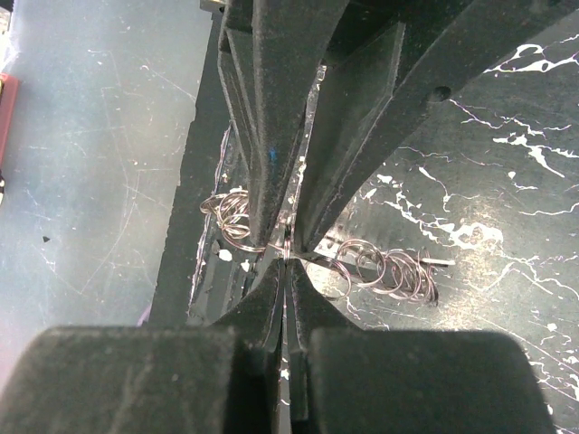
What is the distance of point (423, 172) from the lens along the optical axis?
341mm

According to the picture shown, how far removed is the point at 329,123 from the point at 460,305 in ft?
0.898

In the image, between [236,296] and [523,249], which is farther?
[236,296]

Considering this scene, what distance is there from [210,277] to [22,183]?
14.26 inches

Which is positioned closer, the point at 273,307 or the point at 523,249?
the point at 273,307

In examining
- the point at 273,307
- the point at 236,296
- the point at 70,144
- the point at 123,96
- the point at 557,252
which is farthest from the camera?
the point at 70,144

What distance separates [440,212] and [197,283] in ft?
0.929

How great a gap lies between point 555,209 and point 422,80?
289mm

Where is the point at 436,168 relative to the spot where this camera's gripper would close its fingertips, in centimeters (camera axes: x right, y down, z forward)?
(14.1, -6.9, 18.8)

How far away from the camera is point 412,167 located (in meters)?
0.345

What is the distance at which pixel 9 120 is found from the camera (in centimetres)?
54.9

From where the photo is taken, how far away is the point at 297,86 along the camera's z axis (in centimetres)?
9.2

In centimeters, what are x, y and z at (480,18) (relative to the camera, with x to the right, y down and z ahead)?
(4.1, -4.4, 7.6)

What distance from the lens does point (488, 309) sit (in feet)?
1.050

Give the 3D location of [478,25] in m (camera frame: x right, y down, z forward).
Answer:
(0.042, -0.043, 0.078)

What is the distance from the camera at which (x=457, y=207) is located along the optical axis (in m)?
0.331

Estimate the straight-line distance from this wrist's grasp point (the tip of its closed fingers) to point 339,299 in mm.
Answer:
233

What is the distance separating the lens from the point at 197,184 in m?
0.430

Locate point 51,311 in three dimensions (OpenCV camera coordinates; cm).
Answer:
(-35.1, 13.4, 51.5)

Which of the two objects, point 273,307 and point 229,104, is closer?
point 273,307

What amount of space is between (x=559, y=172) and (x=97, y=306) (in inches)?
21.80

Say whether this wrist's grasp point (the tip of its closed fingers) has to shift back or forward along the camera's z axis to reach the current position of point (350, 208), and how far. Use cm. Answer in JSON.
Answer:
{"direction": "forward", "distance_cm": 21.6}

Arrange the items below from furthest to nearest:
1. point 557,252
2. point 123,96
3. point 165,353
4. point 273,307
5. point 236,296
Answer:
1. point 123,96
2. point 236,296
3. point 557,252
4. point 273,307
5. point 165,353

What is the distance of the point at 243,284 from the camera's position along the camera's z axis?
0.411 m

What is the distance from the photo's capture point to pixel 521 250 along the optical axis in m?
0.312

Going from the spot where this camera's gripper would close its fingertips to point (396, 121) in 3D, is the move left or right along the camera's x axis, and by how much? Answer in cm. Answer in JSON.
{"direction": "right", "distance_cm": 3.3}

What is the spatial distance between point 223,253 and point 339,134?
32.2 cm
